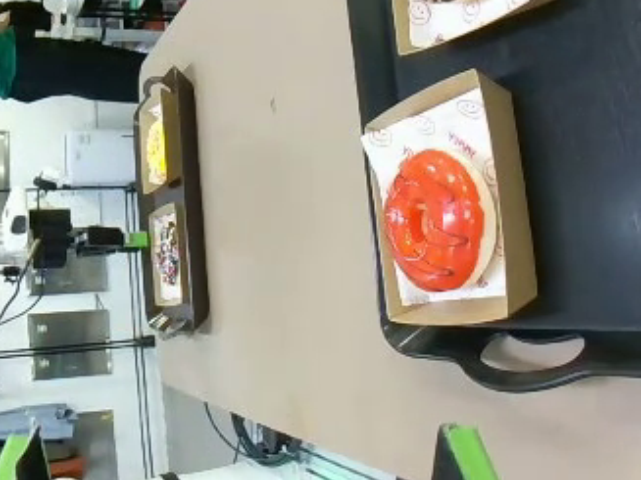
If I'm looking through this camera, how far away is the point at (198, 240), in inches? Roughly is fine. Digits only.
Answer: 38
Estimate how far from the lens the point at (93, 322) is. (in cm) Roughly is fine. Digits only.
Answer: 402
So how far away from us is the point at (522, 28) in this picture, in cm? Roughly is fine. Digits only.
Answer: 41
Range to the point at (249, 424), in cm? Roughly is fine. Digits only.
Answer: 111
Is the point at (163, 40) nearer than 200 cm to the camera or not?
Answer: Yes.
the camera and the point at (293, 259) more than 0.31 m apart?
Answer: Yes.
